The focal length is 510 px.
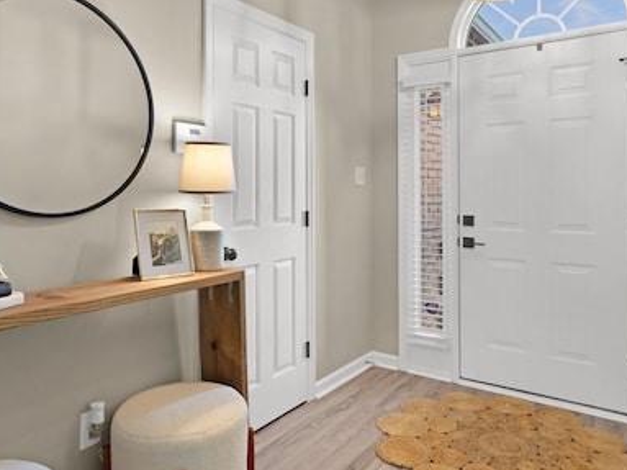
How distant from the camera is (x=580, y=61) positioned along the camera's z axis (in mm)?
2811

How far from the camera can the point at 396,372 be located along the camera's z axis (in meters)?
3.58

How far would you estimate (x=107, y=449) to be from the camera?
6.03ft

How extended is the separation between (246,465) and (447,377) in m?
1.86

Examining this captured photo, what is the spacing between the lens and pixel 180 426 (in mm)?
1735

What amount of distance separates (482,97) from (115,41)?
2.22 m

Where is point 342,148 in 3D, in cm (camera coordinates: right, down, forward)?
(19, -58, 332)

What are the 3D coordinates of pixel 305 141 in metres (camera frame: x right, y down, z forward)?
(-0.05, -0.56, 2.97)

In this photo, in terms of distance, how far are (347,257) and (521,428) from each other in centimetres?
138

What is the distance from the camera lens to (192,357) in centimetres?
230

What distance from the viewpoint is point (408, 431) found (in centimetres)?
272

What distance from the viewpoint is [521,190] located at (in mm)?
3061

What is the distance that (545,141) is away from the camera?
9.71 feet

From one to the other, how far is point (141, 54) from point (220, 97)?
17.8 inches

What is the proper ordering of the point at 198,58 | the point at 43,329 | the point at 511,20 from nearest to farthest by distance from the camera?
the point at 43,329 < the point at 198,58 < the point at 511,20

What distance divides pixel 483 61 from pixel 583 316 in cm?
162

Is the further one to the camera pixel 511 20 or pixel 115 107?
pixel 511 20

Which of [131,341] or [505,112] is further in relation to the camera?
[505,112]

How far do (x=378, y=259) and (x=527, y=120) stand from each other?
1361 millimetres

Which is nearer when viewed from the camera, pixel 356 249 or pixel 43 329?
pixel 43 329

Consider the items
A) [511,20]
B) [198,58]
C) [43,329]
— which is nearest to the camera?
[43,329]

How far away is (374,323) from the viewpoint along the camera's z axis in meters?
3.74

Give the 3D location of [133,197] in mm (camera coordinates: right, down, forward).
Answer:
(-718, -155, 2018)
